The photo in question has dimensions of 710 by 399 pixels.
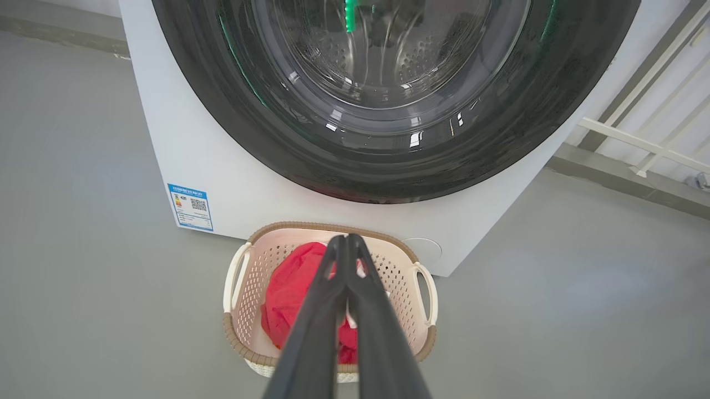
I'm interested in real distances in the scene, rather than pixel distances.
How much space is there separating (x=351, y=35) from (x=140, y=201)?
0.506m

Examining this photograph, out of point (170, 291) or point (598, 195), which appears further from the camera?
point (598, 195)

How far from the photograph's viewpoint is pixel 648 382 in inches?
20.58

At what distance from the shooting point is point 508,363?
48.7 centimetres

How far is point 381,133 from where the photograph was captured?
368 millimetres

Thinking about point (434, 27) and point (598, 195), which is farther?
point (598, 195)

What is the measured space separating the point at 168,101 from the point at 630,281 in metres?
1.194

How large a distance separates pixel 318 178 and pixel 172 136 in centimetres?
20.7

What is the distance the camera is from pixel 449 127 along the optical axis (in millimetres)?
341

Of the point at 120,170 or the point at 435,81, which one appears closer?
the point at 435,81

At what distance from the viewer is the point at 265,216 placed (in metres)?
0.476

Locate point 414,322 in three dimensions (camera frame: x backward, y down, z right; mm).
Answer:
(-404, 193, 91)

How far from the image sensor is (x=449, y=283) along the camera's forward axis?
59.1 centimetres

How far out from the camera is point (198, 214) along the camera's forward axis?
472 millimetres

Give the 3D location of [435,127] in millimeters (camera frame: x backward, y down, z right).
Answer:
(-349, -85, 105)

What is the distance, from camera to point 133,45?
0.286m

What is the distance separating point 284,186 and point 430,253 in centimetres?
31.4
